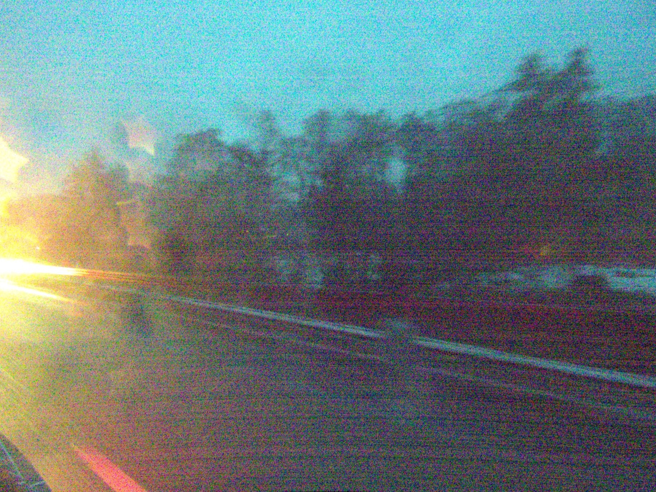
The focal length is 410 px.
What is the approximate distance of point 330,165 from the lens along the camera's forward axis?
46788 mm

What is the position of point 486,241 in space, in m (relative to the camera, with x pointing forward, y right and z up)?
(38.79, 15.04, 0.42)

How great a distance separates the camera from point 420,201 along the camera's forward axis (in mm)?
50339

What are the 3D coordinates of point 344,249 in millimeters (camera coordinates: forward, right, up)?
(44847, 1827, -414)

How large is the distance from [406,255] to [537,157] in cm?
2787

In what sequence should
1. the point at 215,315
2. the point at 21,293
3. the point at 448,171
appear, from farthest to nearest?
1. the point at 448,171
2. the point at 215,315
3. the point at 21,293

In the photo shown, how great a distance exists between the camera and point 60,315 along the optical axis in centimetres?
965

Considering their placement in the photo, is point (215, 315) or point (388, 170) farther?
point (388, 170)

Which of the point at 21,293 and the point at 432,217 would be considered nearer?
the point at 21,293

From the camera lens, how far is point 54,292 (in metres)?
15.0

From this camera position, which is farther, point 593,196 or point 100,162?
point 100,162

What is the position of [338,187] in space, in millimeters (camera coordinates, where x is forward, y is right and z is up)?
(43037, 1163, 5951)

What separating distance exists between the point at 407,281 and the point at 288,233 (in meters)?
18.3

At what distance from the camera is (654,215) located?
77.3 meters

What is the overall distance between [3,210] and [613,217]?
154ft

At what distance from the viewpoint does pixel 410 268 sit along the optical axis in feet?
190

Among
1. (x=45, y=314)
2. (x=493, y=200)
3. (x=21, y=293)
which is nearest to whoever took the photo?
(x=45, y=314)

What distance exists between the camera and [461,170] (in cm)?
4089

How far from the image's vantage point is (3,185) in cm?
2840

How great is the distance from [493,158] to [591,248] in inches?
510

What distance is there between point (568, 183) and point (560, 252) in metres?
6.20

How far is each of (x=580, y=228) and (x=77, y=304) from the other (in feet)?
123

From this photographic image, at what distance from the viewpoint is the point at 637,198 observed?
3517 centimetres
